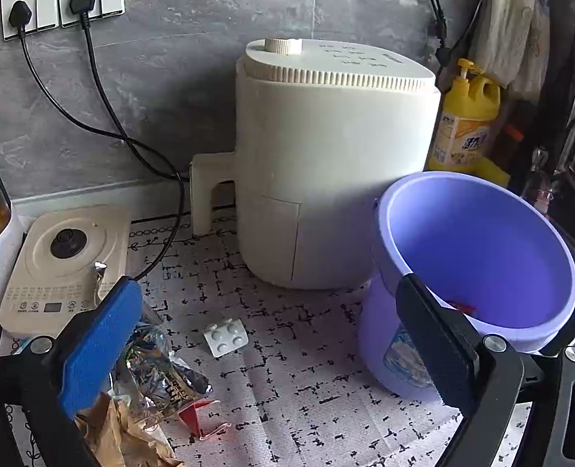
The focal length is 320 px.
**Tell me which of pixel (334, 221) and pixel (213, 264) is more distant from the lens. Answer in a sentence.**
I'd go with pixel (213, 264).

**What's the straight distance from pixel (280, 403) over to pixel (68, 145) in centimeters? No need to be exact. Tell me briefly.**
Somewhere around 43 cm.

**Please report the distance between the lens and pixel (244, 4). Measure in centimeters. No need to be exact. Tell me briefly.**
Roughly 34 cm.

